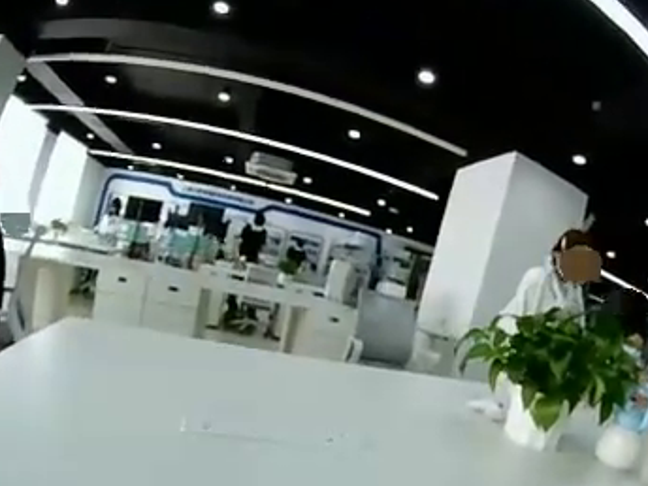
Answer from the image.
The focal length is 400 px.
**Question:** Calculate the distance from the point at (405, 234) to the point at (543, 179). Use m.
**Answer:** 2.35

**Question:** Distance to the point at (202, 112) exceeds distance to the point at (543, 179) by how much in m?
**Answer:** 1.54

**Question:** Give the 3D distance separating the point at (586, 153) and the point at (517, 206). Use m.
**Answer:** 0.77

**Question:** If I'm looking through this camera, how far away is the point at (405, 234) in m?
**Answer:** 5.24

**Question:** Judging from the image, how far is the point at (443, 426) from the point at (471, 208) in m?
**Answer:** 3.04

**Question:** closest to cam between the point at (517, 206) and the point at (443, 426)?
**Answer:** point at (443, 426)

